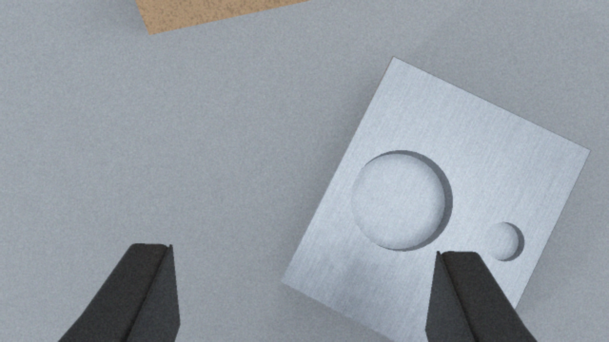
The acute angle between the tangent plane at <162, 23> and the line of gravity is 43 degrees.
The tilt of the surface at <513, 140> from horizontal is 0 degrees.
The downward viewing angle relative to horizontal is 85 degrees.
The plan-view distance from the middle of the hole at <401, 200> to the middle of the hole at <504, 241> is 0.04 m.
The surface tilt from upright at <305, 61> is 90 degrees.
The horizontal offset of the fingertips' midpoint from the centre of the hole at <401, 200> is 0.04 m.
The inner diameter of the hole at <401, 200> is 0.04 m.
